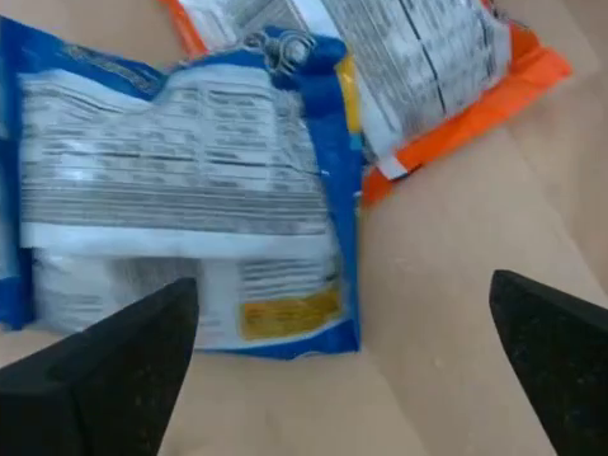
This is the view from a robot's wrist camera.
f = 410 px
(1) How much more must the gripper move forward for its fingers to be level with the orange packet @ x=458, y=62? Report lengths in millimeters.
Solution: 75
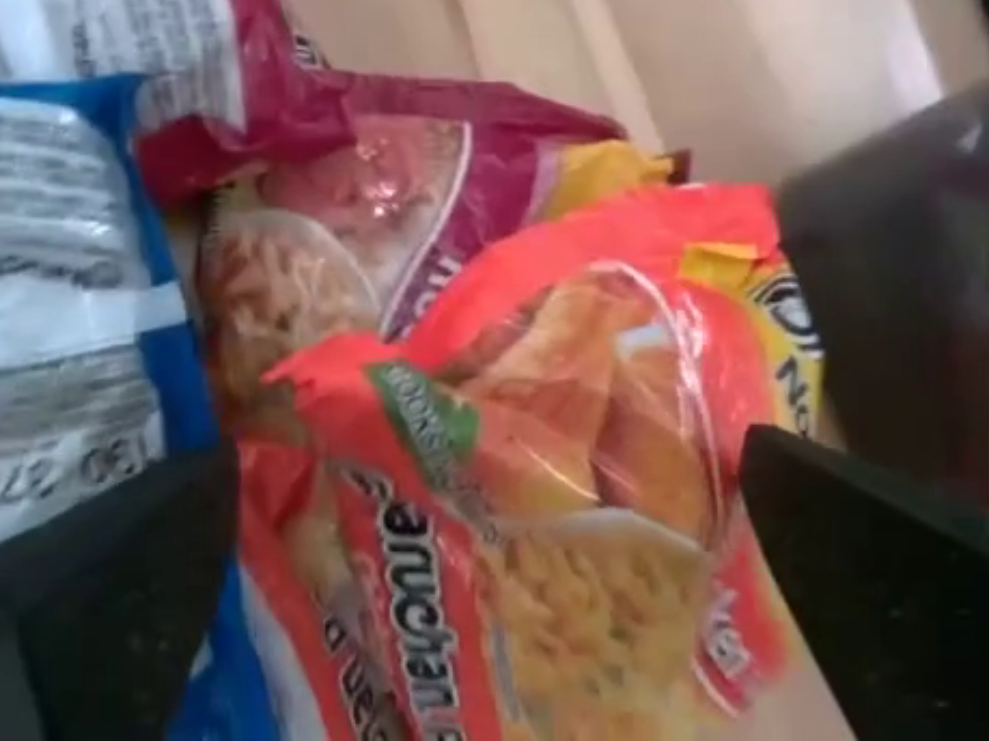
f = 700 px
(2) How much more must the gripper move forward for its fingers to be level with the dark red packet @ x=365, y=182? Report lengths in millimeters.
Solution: 43
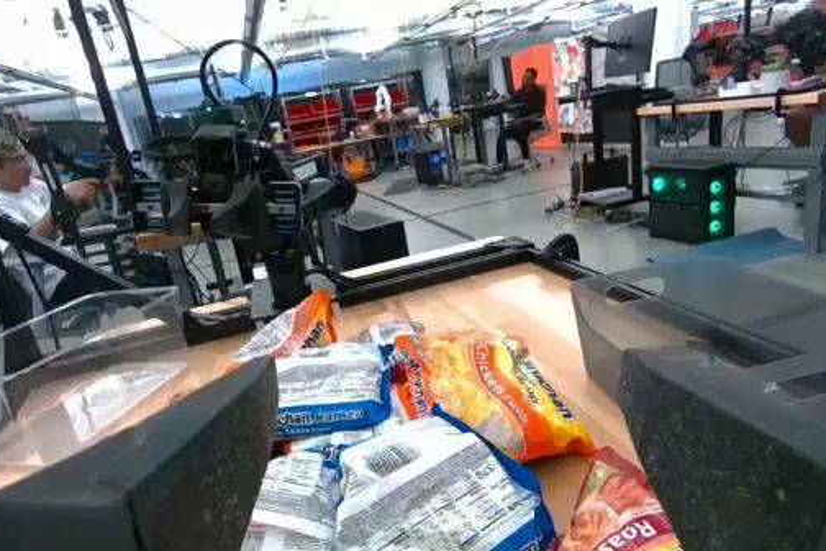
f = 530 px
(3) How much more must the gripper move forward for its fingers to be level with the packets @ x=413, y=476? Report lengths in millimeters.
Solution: 156
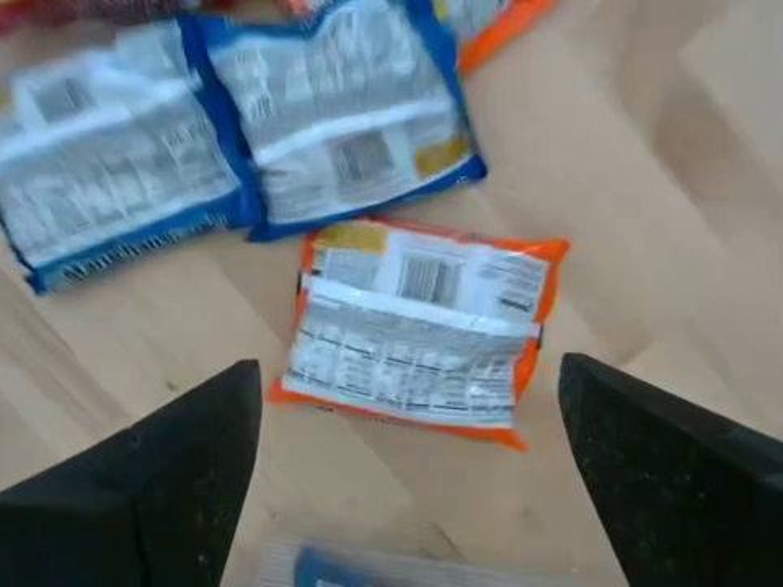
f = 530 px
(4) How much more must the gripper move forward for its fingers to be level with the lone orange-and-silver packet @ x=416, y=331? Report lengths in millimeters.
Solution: 161
